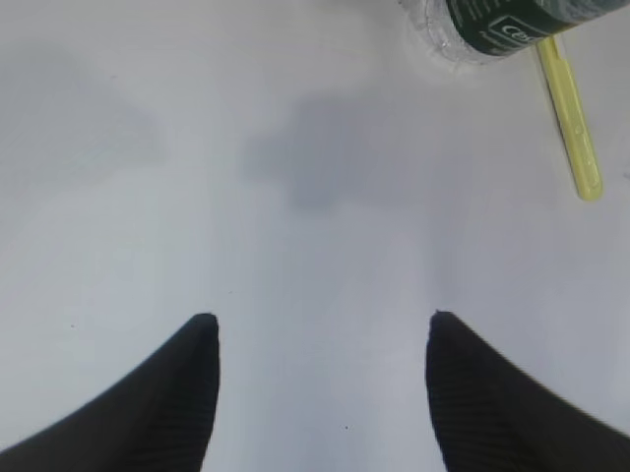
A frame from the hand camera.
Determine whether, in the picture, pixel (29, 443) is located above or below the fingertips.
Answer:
below
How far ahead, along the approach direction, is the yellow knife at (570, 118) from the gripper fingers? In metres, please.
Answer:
~0.192 m
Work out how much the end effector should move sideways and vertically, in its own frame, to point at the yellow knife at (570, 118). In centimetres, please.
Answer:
14.8 cm right; 2.5 cm up
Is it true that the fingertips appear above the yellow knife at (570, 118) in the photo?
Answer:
no
